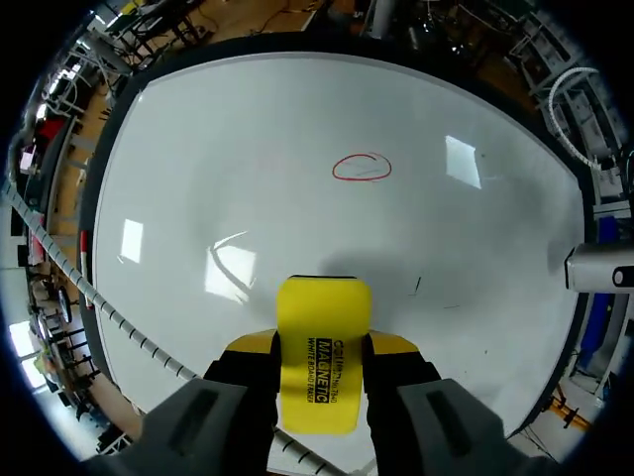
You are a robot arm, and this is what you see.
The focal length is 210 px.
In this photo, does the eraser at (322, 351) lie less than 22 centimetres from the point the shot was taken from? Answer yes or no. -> yes
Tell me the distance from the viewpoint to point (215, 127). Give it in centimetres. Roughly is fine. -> 17 centimetres, roughly.
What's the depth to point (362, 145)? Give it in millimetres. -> Close to 168 millimetres.
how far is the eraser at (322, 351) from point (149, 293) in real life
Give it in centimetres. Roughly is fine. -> 21 centimetres or so.
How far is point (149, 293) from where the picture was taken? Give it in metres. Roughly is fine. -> Approximately 0.17 metres.
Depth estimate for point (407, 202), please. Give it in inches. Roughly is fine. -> I'd estimate 7 inches.
